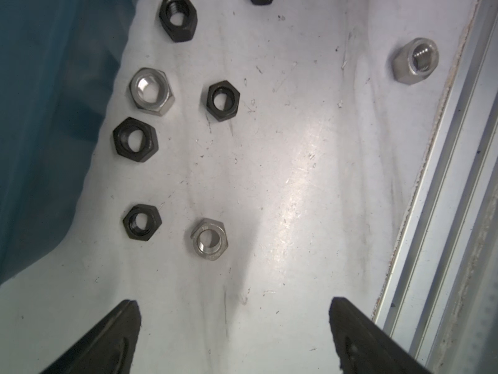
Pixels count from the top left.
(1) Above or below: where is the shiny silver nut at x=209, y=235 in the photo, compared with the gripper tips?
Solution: The shiny silver nut at x=209, y=235 appears above the gripper tips in the photo.
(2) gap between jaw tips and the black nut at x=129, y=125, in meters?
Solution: I estimate 0.110 meters.
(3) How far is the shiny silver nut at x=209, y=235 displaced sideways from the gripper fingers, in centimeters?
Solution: From here, 1.2 centimeters left.
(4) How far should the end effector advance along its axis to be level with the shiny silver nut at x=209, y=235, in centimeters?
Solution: About 5.7 centimeters.
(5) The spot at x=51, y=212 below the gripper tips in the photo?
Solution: No.
